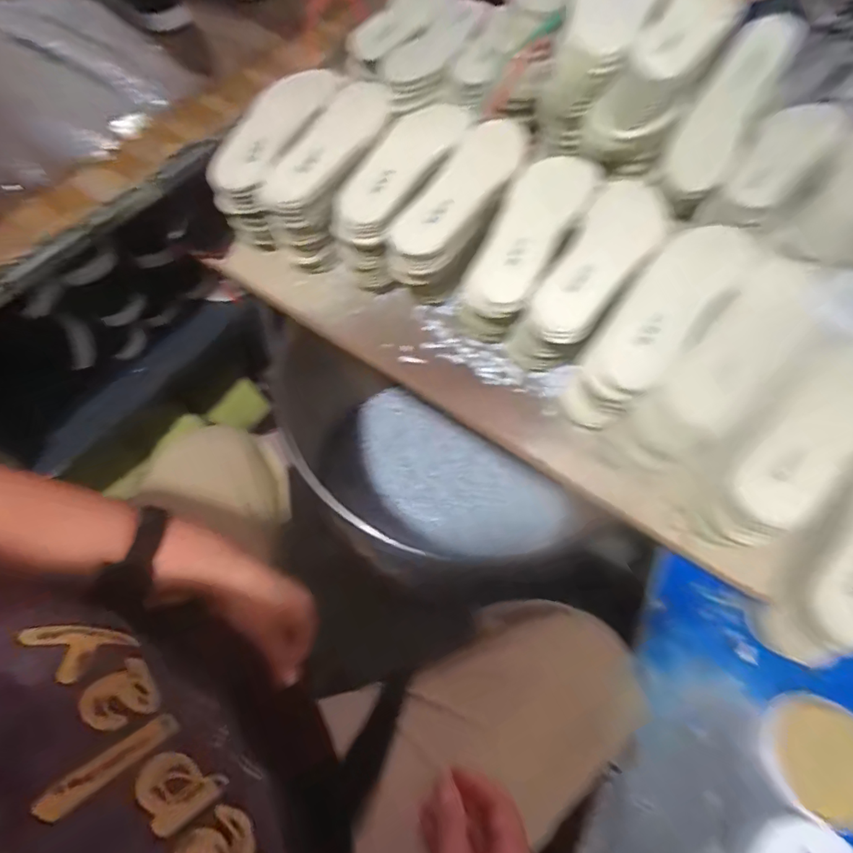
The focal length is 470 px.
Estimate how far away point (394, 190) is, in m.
0.551
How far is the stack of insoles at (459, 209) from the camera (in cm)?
58.0
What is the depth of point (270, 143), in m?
0.588
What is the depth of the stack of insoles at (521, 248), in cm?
56.7
